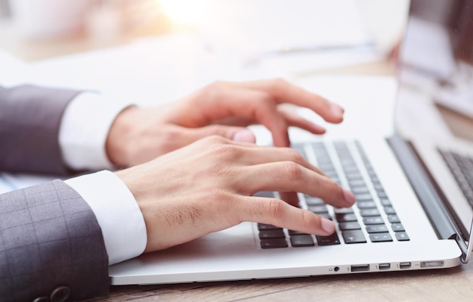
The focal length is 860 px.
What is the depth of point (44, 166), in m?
0.820
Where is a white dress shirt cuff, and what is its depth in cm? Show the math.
Location: (113, 213)
Opposite edges: (92, 173), (136, 256)
Apparent size = √((136 − 92)² + (256 − 173)²) = 94 px
Real size ≈ 7.1 cm
Distance from the camera = focal length × real size / apparent size = 860 × 7.1 / 94 = 65.0 cm
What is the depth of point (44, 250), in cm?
62.2
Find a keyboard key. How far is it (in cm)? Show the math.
Location: (273, 243)
Opposite edges: (261, 243), (286, 243)
Apparent size = 286 − 261 = 25 px
Real size ≈ 2.0 cm
Distance from the camera = focal length × real size / apparent size = 860 × 2.0 / 25 = 68.8 cm
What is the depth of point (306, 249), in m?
0.668
